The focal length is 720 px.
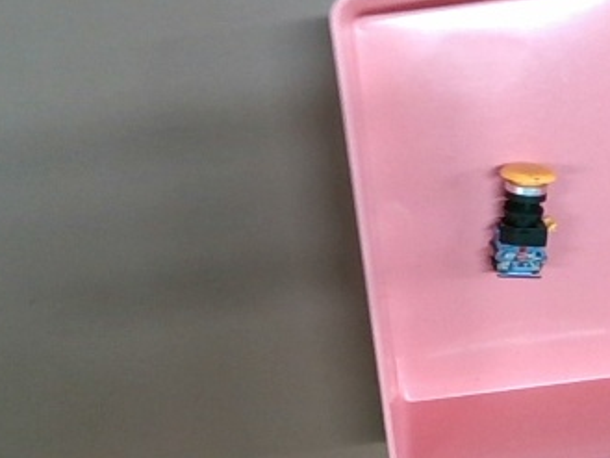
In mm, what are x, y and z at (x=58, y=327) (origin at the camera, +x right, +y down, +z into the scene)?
(-190, 77, 571)

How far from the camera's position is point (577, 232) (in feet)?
1.717

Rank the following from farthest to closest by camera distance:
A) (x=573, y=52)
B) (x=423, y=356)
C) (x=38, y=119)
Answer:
(x=423, y=356) > (x=38, y=119) > (x=573, y=52)

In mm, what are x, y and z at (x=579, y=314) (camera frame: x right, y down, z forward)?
(214, 67, 541)

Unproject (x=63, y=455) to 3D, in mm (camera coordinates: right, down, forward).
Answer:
(-198, 188, 604)

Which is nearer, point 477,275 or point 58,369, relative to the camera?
point 477,275

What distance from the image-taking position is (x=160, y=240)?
1.789 ft

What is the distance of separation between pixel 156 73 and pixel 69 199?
115 millimetres

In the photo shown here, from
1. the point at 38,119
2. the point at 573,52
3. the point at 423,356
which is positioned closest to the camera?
the point at 573,52

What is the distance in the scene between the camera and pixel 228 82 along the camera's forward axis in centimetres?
50.9

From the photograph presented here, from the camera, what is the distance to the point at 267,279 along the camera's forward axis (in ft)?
1.799

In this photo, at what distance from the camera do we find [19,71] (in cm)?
51.8

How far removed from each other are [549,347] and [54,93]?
1.359 ft

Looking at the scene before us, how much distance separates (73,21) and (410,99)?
23.6cm

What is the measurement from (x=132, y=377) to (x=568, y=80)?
1.311 feet

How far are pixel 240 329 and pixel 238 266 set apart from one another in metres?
0.052

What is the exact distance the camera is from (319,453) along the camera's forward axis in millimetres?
588

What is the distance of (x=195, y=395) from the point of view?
0.580 metres

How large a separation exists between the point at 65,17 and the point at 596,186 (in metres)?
0.392

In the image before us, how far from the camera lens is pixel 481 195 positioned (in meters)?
0.521

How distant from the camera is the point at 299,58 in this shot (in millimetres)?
502

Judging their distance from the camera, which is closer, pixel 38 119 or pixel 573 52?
pixel 573 52

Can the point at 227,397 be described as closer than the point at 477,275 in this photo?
No
